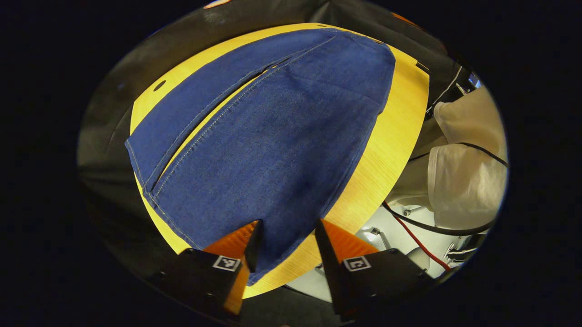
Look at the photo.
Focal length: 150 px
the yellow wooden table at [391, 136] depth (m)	0.160
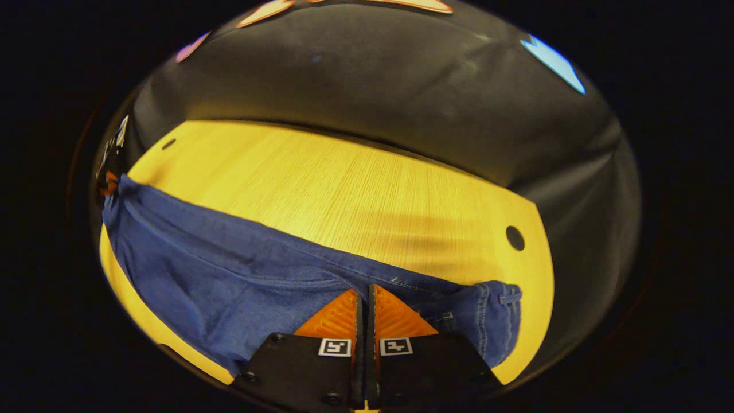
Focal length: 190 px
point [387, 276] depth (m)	0.156
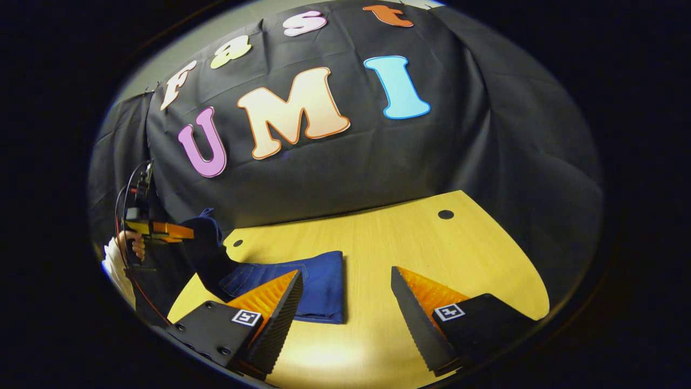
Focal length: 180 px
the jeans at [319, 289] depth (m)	0.344
